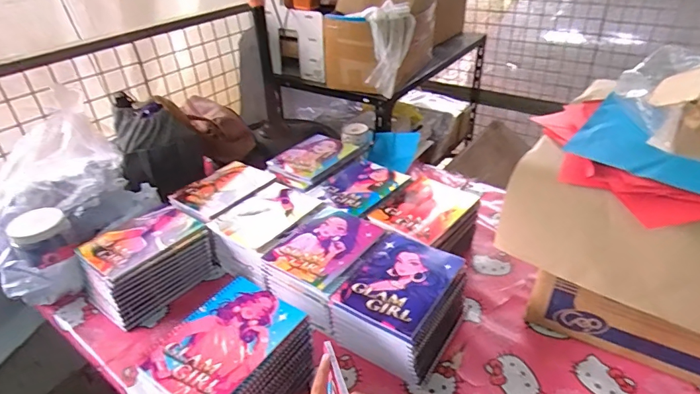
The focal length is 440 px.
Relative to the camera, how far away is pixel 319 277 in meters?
0.75

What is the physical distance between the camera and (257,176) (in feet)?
3.41

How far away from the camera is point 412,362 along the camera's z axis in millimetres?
653

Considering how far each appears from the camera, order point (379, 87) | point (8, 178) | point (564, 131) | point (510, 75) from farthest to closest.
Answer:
point (510, 75)
point (379, 87)
point (8, 178)
point (564, 131)

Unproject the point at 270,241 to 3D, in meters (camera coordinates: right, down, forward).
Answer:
(-0.152, 0.085, 0.834)

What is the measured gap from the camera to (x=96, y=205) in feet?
3.06

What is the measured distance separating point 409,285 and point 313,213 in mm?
279

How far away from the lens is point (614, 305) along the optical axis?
2.219ft

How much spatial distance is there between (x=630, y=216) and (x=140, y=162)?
1027 millimetres

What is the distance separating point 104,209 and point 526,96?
166.9 cm

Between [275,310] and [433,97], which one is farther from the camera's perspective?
[433,97]

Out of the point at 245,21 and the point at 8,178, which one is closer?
the point at 8,178

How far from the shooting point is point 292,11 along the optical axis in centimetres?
134.2

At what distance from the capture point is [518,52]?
6.014 feet

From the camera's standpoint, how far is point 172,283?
849 millimetres

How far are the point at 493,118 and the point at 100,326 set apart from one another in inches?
68.17

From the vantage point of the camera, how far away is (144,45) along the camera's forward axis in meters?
1.13

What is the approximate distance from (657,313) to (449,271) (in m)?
0.29

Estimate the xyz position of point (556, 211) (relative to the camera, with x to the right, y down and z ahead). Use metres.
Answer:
(0.294, 0.020, 0.619)

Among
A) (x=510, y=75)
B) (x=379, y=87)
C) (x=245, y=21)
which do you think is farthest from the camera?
(x=510, y=75)

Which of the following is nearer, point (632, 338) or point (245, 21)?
point (632, 338)

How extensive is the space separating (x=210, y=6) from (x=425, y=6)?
62.6 cm

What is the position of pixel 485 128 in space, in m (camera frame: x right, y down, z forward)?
(0.627, -0.316, 2.009)
